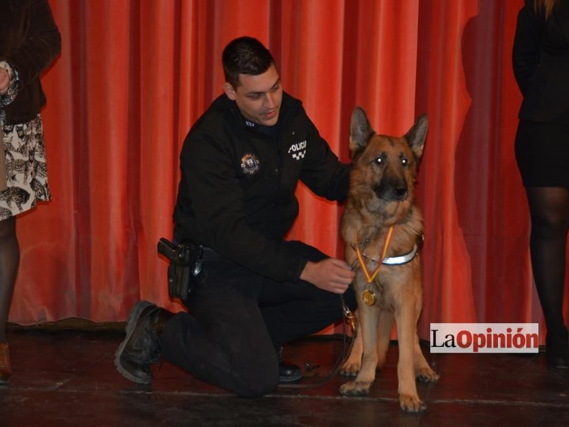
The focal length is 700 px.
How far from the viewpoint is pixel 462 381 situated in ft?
10.5

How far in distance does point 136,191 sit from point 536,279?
2345mm

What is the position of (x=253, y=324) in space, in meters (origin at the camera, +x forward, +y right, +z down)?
(2.82, -0.12, 0.45)

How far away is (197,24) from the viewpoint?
408cm

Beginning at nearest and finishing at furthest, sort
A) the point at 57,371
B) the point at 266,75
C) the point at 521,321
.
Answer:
the point at 266,75, the point at 57,371, the point at 521,321

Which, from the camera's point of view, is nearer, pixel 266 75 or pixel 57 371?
pixel 266 75

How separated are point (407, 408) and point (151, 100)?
7.70ft

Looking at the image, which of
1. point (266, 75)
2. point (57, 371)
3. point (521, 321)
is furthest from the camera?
point (521, 321)

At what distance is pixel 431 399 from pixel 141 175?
218cm

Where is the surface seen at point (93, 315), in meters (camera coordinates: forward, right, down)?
(4.23, -1.15, 0.61)

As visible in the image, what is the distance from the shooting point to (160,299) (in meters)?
4.14

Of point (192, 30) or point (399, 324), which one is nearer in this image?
point (399, 324)

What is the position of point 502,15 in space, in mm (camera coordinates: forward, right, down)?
(3838, 1199, -1090)

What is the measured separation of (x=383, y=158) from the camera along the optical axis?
285cm

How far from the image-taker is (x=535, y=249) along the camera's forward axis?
11.5ft

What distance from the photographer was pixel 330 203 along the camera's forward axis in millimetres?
4025

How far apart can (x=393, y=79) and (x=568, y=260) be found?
1.40 metres

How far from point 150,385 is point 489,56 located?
8.15ft

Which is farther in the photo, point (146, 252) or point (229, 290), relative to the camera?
point (146, 252)

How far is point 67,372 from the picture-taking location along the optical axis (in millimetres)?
3299

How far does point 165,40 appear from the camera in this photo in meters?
4.04

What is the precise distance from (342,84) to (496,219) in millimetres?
1160

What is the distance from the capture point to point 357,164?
9.74 feet
